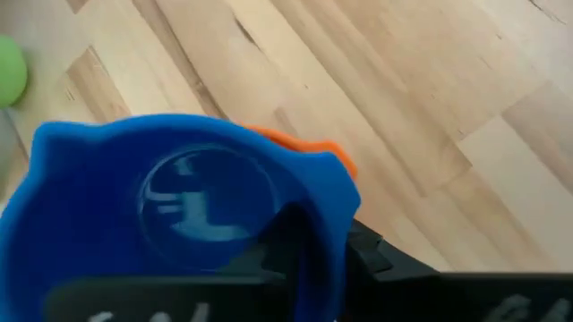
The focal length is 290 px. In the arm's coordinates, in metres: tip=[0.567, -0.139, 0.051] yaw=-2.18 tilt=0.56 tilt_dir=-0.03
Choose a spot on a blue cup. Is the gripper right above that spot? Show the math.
Blue cup: pixel (152, 192)
Where the gripper would land: (331, 206)
Offset right in the image ≈ -0.063 m
Offset up in the image ≈ 0.007 m
Image right, in the arm's axes = (cos(yaw), sin(yaw)) = (cos(-2.18), sin(-2.18)) = (-0.572, -0.820)
Image up, in the arm's axes = (-sin(yaw), cos(yaw)) = (0.820, -0.572)
Move = offset right × image right + offset up × image up = -0.063 × (-0.572, -0.820) + 0.007 × (0.820, -0.572) = (0.042, 0.048) m
Target = tip + move = (0.567, -0.139) + (0.042, 0.048) = (0.609, -0.091) m
Distance to move = √(0.042² + 0.048²) = 0.064 m
Lined up (within 0.02 m)? 0.064 ≥ 0.02, so no
